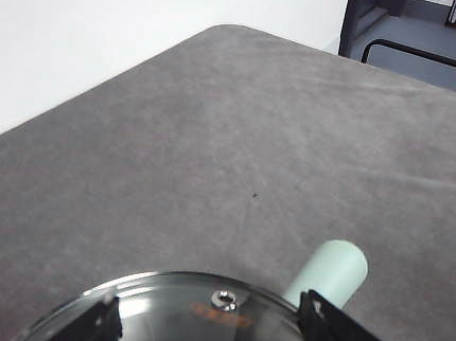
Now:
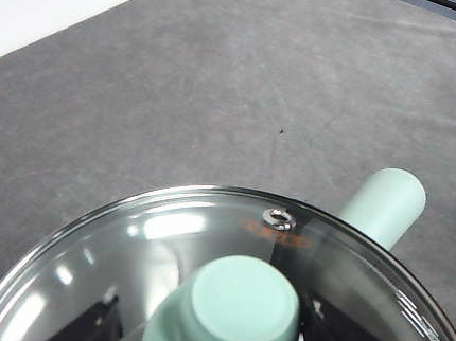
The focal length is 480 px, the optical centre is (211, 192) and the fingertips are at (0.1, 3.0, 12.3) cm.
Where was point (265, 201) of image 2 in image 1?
[215, 283]
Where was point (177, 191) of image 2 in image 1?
[143, 277]
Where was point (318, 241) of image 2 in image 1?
[259, 319]
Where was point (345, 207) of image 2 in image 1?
[298, 275]
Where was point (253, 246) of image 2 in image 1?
[203, 326]
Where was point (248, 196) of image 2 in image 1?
[201, 279]
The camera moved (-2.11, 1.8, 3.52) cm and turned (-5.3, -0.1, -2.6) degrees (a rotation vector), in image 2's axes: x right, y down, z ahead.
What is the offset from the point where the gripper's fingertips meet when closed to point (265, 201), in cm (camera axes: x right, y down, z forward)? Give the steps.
Same point in image 1: (215, 283)
Lens distortion: small
With the camera's turn undone = (215, 283) rotated by (5.3, 0.1, 2.6) degrees = (213, 238)
Shift in x = 213 - 265 = -52 px
Pixels from centre = 213 - 211 = 2 px
Depth = (focal length · move right - pixels from centre · move ahead) / shift = (480 · (-2.11) - 2 · 3.52) / (-52) = (-1012.8 - 7.04) / (-52) = -1019.84 / (-52) = 19.6 cm
Right of the camera = (x - centre x) · depth / focal length = (265 - 211) · 19.6 / 480 = 2.2 cm
Down from the camera = (y - centre y) · depth / focal length = (201 - 192) · 19.6 / 480 = 0.4 cm
Offset = (right, down, depth) - fingertips = (2.2, 0.4, 19.6) - (0.1, 3.0, 12.3) = (2.1, -2.6, 7.3) cm
If I closed now, would that point be between the fingertips? no
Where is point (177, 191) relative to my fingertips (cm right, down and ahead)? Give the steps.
Same point in image 1: (143, 277)
Lens distortion: small
With the camera's turn undone = (143, 277) rotated by (5.3, 0.1, 2.6) degrees = (142, 229)
Shift in y = 229 - 191 = 38 px
Pixels from centre = 229 - 192 = 37 px
Depth = (focal length · move down - pixels from centre · move ahead) / shift = (480 · 1.8 - 37 · 3.52) / 38 = (864 - 130.24) / 38 = 733.76 / 38 = 19.3 cm
Right of the camera = (x - centre x) · depth / focal length = (177 - 211) · 19.3 / 480 = -1.4 cm
Down from the camera = (y - centre y) · depth / focal length = (191 - 192) · 19.3 / 480 = 0.0 cm
Offset = (right, down, depth) - fingertips = (-1.4, 0.0, 19.3) - (0.1, 3.0, 12.3) = (-1.5, -3.0, 7.0) cm
If I closed now, would that point be between the fingertips? no
